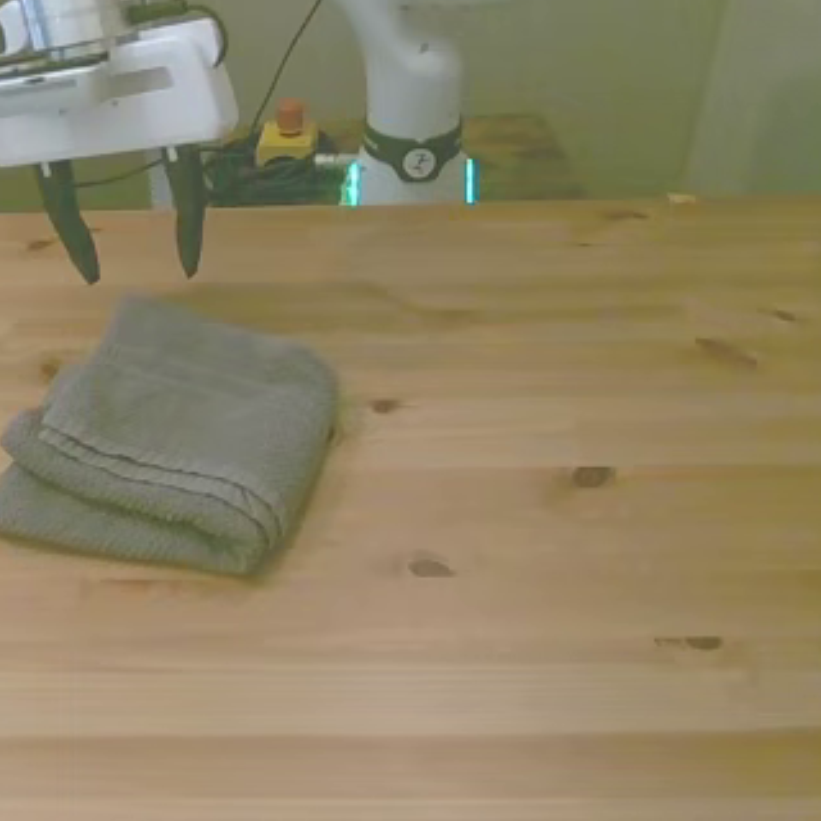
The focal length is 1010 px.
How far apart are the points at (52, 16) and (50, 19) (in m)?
0.003
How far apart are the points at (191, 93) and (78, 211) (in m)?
0.15
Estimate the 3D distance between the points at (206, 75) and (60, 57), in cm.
10.5
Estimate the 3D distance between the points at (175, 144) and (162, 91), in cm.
4.0
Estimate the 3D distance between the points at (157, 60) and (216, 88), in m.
0.04
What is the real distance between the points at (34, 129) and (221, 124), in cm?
14.8
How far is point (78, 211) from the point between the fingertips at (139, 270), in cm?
6.5
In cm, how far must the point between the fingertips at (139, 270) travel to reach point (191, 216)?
6.7
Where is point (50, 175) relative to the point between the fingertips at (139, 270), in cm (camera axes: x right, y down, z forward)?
-6.6, -7.1, -1.4
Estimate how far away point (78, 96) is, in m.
0.72
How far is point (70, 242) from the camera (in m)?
0.77
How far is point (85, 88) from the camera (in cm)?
71.5
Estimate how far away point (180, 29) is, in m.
0.68
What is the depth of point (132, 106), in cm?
70.4
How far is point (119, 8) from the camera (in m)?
0.68
